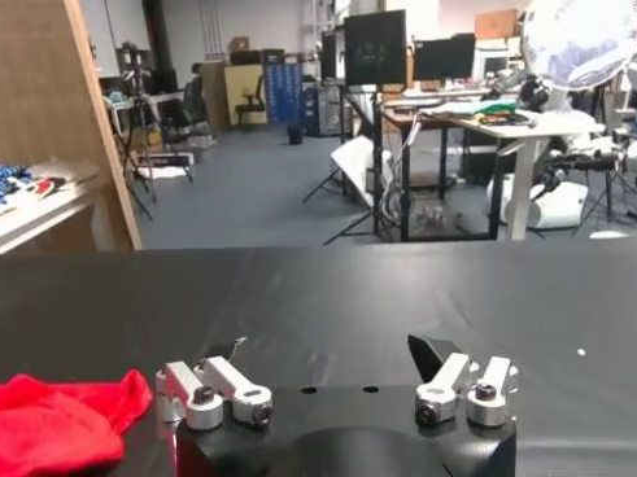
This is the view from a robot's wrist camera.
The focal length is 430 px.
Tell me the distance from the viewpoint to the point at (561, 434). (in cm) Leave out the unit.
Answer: 30.2
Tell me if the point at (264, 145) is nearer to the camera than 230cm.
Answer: No
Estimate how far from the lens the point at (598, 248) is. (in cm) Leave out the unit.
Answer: 56.3
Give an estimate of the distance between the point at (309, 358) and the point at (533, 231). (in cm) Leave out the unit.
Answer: 253.5
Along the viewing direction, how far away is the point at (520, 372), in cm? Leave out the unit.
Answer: 36.3
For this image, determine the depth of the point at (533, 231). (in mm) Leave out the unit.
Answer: 2570
